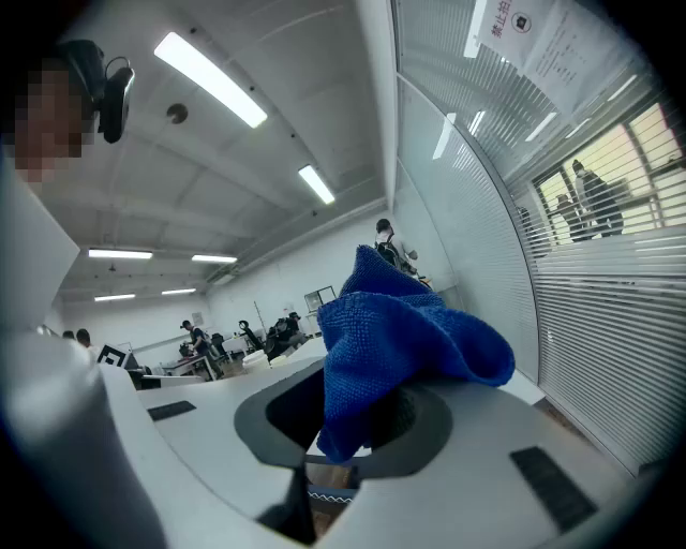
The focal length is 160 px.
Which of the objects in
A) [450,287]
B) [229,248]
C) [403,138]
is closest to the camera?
[403,138]

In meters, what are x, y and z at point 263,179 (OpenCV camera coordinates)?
(-1.606, -1.832, 2.603)

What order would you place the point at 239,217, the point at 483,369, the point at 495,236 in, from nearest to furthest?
the point at 483,369 → the point at 495,236 → the point at 239,217

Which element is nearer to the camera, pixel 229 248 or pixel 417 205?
pixel 417 205

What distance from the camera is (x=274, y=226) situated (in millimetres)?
4101

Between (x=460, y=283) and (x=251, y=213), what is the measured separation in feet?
13.475

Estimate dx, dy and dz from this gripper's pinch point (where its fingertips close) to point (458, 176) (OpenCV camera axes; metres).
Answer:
(0.778, -0.751, 0.791)

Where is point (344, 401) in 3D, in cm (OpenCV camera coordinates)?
(-0.1, 5.7, 6.3)

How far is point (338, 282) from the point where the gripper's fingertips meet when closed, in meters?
4.051

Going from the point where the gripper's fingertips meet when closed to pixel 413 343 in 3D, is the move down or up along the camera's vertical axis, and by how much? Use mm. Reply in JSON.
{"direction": "up", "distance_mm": 22}

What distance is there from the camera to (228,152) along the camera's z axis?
1786 mm

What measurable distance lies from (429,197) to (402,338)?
1.897 meters

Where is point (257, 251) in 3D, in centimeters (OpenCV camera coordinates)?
(-253.1, -69.3, 418.5)

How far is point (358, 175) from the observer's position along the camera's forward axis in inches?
136.59

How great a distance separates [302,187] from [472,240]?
340.5cm

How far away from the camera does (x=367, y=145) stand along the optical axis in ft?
8.848

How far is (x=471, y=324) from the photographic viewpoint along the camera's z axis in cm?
7.0

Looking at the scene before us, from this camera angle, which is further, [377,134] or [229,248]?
[229,248]

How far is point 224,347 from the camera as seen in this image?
3.857 metres

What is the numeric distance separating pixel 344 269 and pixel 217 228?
10.647 feet

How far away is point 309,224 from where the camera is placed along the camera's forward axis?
12.863ft

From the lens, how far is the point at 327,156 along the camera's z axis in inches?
105.48

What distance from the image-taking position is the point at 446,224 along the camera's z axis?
139.9 centimetres

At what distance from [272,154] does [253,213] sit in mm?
1519

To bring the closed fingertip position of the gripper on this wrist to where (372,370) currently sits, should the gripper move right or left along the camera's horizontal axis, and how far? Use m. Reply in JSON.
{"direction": "right", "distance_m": 0.018}

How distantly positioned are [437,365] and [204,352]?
445.3 cm

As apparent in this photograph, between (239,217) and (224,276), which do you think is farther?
(224,276)
